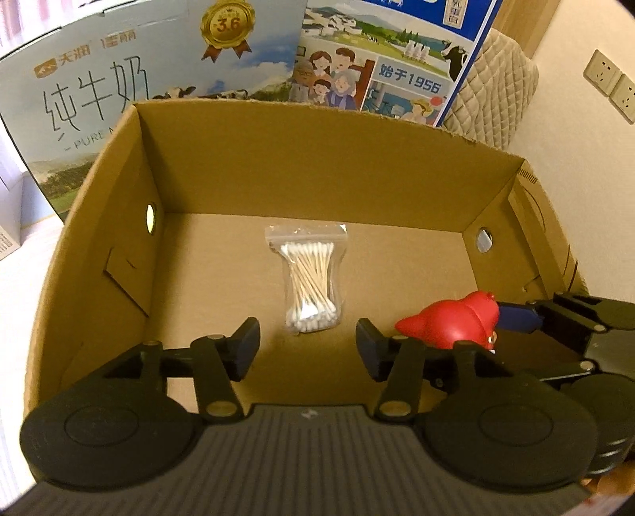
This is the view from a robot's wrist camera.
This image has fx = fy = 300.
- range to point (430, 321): 16 cm
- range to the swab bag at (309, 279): 24 cm
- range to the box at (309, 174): 24 cm
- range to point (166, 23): 15 cm
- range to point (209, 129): 19 cm
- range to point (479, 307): 16 cm
